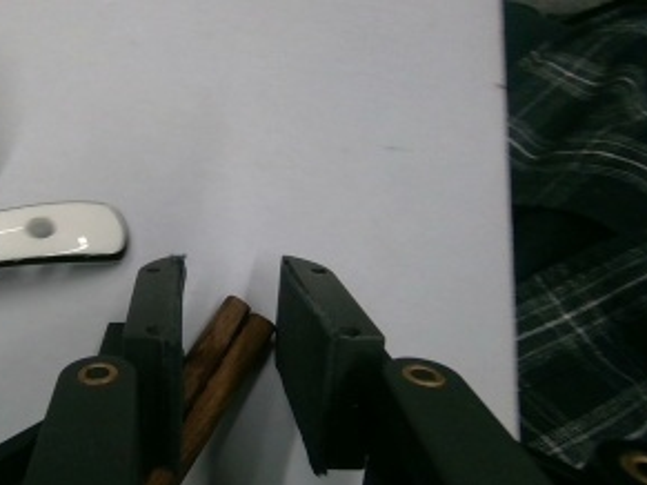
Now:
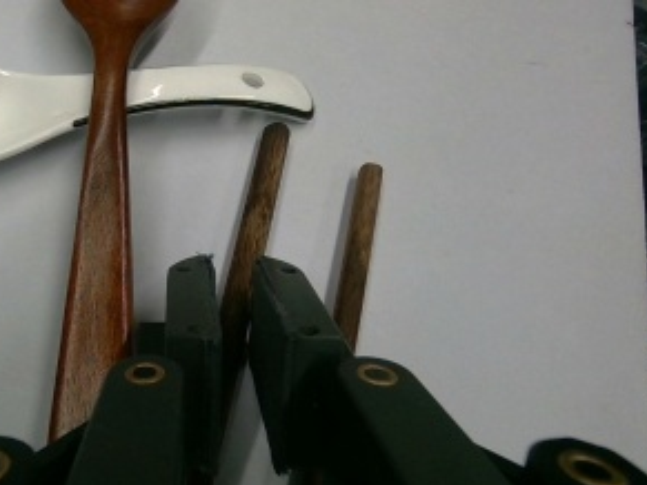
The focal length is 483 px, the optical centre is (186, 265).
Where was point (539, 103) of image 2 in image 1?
[399, 200]
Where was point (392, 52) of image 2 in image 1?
[231, 151]
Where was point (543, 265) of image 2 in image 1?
hidden
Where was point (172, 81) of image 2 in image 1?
out of view
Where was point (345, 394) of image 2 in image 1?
on the gripper
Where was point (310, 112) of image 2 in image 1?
[121, 251]
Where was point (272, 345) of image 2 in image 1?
on the gripper
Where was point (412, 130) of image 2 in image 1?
[249, 254]
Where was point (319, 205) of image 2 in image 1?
hidden
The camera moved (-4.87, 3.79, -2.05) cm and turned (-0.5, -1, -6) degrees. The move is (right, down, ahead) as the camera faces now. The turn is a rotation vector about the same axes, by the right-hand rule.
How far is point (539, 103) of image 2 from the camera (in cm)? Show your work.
In image 1: (399, 200)
Lens distortion: small
Without the rotation = (399, 200) rotated by (0.5, 1, 6) degrees = (415, 218)
Shift in x = 415 - 539 = -124 px
Pixels from centre = 415 - 186 = 229 px
Depth = (focal length · move right - pixels from centre · move ahead) / shift = (483 · (-4.87) - 229 · (-2.05)) / (-124) = (-2352.21 - (-469.45)) / (-124) = -1882.76 / (-124) = 15.2 cm
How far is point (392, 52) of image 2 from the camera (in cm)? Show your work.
In image 1: (231, 151)
Lens distortion: small
Without the rotation = (231, 151) rotated by (0.5, 1, 6) degrees = (252, 152)
Shift in x = 252 - 392 = -140 px
Pixels from centre = 252 - 186 = 66 px
Depth = (focal length · move right - pixels from centre · move ahead) / shift = (483 · (-4.87) - 66 · (-2.05)) / (-140) = (-2352.21 - (-135.3)) / (-140) = -2216.91 / (-140) = 15.8 cm
